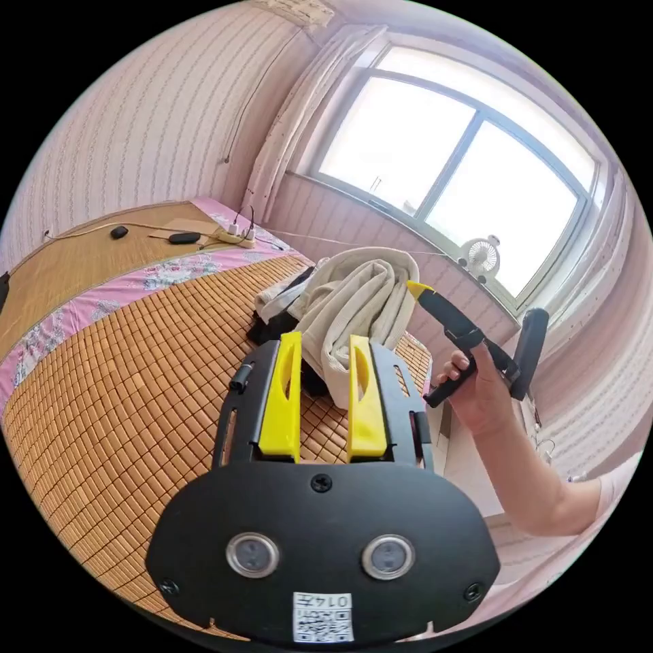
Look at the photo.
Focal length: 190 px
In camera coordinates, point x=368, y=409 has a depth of 7 cm.
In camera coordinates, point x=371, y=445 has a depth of 6 cm.
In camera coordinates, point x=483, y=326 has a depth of 112 cm.
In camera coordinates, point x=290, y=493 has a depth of 4 cm.
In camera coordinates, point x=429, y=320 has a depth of 132 cm.
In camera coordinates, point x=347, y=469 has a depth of 5 cm.
